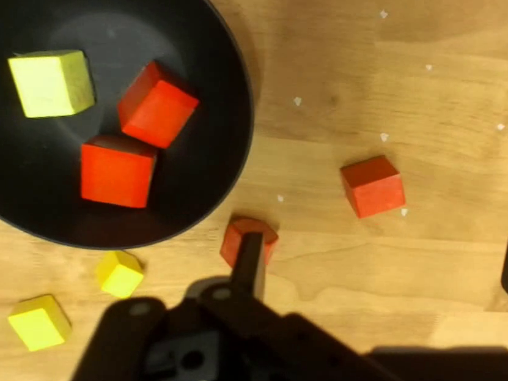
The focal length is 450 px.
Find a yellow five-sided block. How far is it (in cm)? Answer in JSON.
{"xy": [120, 274], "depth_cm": 33.9}
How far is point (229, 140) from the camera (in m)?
0.28
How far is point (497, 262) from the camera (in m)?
0.42
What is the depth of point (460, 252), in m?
0.40
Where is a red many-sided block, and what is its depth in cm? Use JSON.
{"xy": [118, 158], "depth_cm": 27.4}
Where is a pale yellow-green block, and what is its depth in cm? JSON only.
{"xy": [50, 73], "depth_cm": 25.6}
